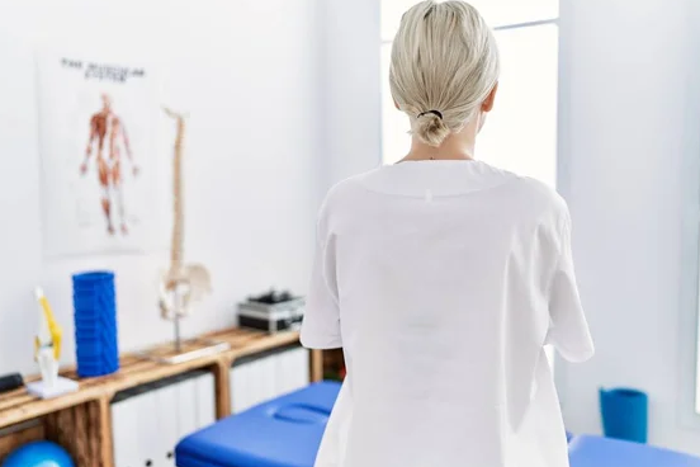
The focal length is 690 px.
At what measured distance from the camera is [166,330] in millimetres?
2824

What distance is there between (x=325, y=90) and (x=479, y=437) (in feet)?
8.79

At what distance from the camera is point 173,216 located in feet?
9.15

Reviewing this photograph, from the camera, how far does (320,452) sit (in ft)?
4.14

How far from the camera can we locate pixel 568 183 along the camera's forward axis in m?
2.84

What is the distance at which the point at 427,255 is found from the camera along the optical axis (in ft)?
3.48

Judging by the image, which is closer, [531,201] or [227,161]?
[531,201]

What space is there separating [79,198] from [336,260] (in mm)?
1615

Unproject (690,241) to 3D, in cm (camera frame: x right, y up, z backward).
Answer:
(128, -3, -260)

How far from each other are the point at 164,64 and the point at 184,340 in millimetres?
1120

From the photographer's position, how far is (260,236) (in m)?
3.22

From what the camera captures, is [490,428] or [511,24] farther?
[511,24]

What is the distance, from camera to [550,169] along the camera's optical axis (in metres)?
2.94

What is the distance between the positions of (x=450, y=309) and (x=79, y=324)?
1.65 metres

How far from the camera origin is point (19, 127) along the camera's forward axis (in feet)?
7.50

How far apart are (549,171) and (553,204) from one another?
2007mm

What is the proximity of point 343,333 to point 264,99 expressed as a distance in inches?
86.8

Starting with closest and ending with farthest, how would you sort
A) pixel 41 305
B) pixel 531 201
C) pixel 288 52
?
pixel 531 201, pixel 41 305, pixel 288 52

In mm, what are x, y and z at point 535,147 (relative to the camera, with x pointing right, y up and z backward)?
(796, 367, -2971)

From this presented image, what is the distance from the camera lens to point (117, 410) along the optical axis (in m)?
2.25

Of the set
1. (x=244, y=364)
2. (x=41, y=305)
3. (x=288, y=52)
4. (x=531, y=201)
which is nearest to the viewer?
(x=531, y=201)

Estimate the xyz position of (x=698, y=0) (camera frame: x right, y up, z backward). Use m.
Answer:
(1.27, 0.85, -2.54)

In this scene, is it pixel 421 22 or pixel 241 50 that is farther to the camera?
pixel 241 50
